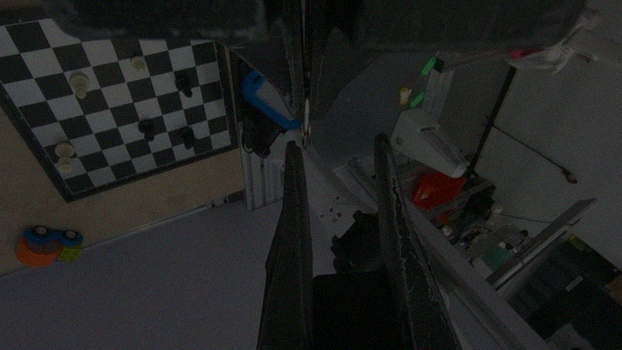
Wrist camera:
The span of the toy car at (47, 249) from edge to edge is 0.062 m.
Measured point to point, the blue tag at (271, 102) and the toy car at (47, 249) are 0.477 m apart.
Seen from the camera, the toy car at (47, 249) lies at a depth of 0.629 m.
